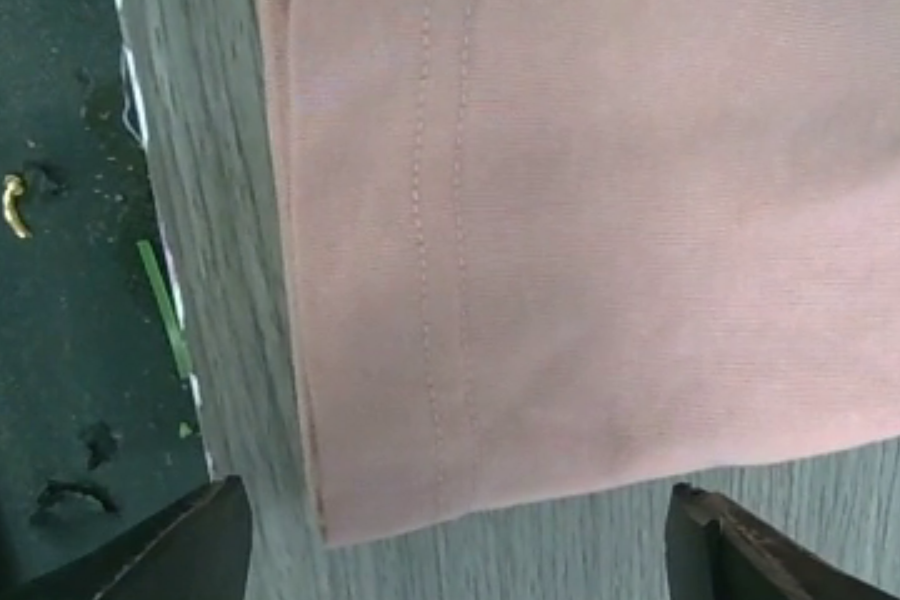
The left/right gap between the gripper fingers and the pink fabric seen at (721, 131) measures 4 cm to the right.
The fingertips would draw even with the pink fabric after a forward move of 6 cm.
